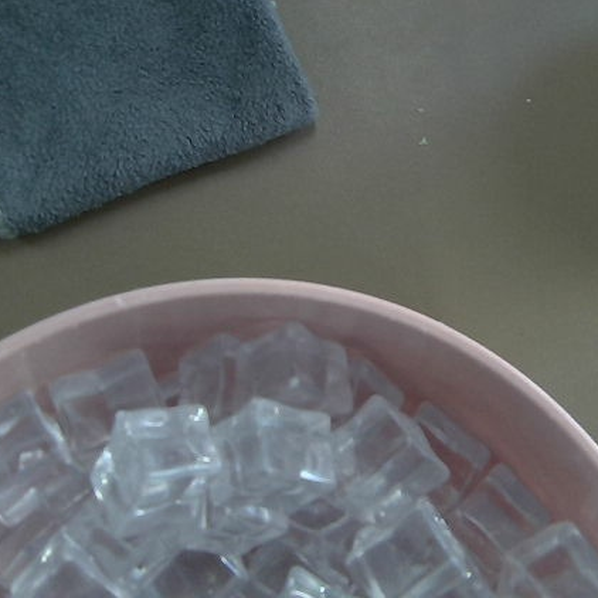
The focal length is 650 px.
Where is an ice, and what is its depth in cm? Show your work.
Location: (87, 398)
Edges: (62, 425), (158, 388)
Size in the image = sqrt((158 - 62)^2 + (425 - 388)^2) = 103 px
Real size ≈ 2.4 cm
Distance from the camera = focal length * real size / size in the image = 650 * 2.4 / 103 = 15.1 cm
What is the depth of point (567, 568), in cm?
16.1
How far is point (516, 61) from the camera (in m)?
0.268
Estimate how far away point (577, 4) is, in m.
0.274
